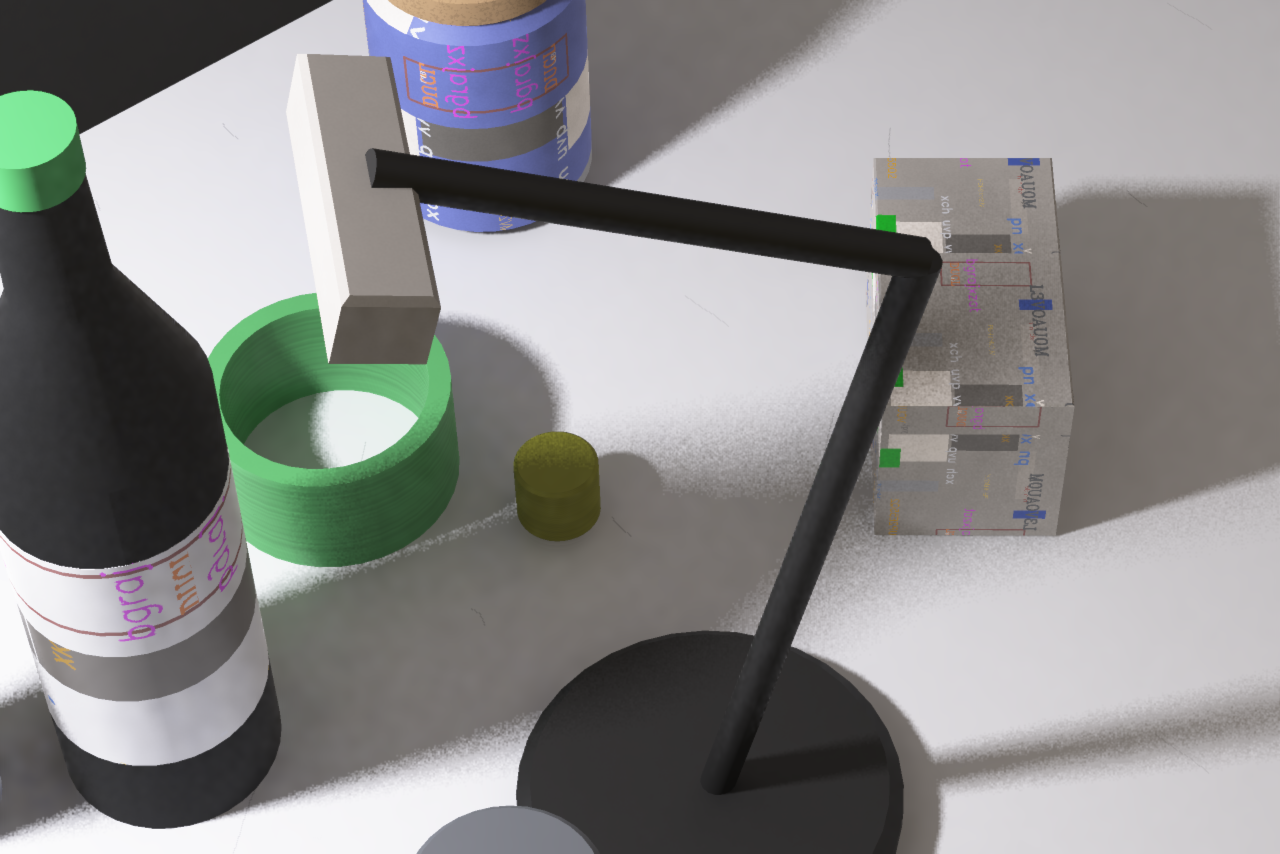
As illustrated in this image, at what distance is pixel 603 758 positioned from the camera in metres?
1.036

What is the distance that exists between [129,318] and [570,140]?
339mm

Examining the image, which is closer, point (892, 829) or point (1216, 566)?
point (892, 829)

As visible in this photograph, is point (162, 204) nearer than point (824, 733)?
No

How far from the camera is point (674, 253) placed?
120.5cm

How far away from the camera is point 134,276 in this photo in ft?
3.944

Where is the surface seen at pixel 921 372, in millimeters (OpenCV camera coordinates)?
(98, -19, 1065)

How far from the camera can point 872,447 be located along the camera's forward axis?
1.131m

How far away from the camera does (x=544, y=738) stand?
104.1cm

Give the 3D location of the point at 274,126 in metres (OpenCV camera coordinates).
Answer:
(-0.150, -0.124, 1.253)

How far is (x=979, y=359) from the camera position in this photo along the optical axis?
1.068m

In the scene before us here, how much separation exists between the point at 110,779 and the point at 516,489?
0.604 feet

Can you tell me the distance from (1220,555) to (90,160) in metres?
0.481

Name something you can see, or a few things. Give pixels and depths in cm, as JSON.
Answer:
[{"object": "box", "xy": [975, 352], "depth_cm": 107.0}, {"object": "cylinder", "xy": [557, 486], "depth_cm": 109.6}]

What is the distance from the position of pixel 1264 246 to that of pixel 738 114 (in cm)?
22.0

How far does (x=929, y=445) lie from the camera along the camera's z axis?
1073 mm

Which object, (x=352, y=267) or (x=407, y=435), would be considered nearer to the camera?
(x=352, y=267)

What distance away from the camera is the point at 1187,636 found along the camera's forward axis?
3.559 feet
